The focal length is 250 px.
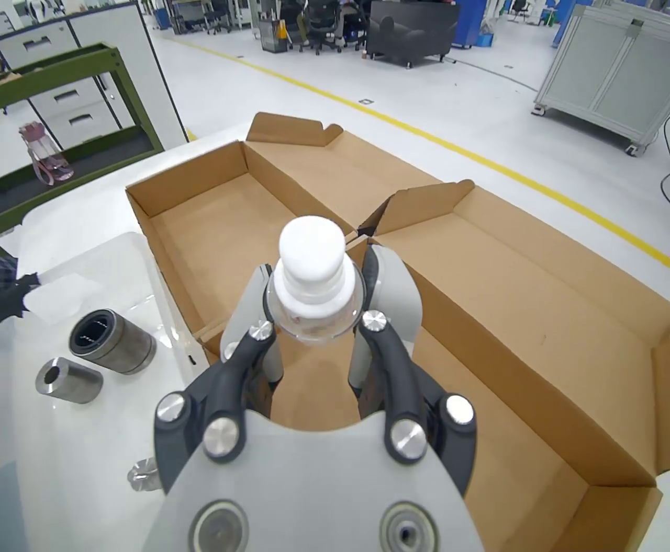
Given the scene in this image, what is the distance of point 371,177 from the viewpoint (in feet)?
1.622

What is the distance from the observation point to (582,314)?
0.276 m

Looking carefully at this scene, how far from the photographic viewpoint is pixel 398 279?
106 millimetres

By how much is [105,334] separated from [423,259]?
0.340 meters

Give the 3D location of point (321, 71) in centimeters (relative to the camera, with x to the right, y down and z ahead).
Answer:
(-5.9, -234.1, 291.1)

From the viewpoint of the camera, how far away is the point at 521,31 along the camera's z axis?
4.665 meters

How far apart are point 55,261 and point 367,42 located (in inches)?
161.50

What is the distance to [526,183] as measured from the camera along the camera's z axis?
4.876ft

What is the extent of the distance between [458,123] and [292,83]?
178.3cm

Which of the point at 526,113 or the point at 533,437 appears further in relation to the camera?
the point at 526,113

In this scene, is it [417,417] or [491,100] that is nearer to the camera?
[417,417]

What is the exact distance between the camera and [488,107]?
7.358 ft

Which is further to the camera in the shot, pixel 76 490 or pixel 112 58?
pixel 112 58

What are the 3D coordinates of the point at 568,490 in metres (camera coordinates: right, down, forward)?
(0.221, 0.204, 0.195)

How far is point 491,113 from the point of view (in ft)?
7.072

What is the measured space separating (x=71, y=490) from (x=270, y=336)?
0.331 metres

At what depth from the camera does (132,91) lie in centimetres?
73.3

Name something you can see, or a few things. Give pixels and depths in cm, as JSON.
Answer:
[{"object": "white cap", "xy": [311, 273], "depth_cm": 7.3}, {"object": "small steel bolt", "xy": [141, 475], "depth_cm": 19.3}, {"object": "black-and-steel bearing sleeve", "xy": [113, 340], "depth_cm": 24.0}, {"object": "steel bushing", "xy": [67, 380], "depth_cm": 23.7}]
